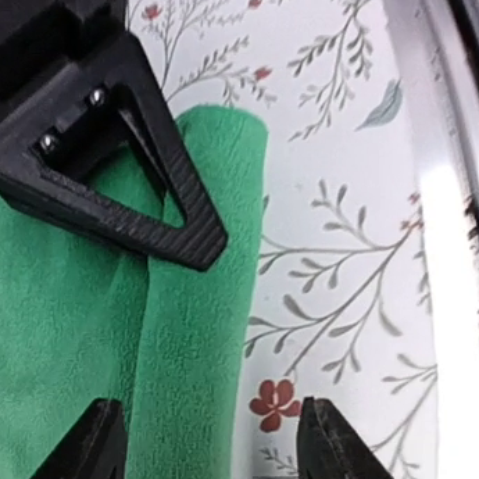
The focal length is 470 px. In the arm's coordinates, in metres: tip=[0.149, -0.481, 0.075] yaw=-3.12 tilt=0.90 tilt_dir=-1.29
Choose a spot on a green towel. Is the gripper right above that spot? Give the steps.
Green towel: at (52, 320)
Where the gripper would land: (271, 403)
Gap right in the picture ≈ -0.083 m
Gap up in the picture ≈ 0.030 m
Picture right, in the arm's axes = (cos(yaw), sin(yaw)) = (cos(-3.12), sin(-3.12)) = (-1.000, -0.022)
Picture up, in the arm's axes = (-sin(yaw), cos(yaw)) = (0.022, -1.000)
Move = gap right × picture right + gap up × picture up = -0.083 × (-1.000, -0.022) + 0.030 × (0.022, -1.000) = (0.084, -0.028) m
Target = tip + move = (0.149, -0.481) + (0.084, -0.028) = (0.233, -0.509) m
Length of the move = √(0.084² + (-0.028)²) = 0.089 m
Lined up (within 0.02 m)? 0.089 ≥ 0.02, so no
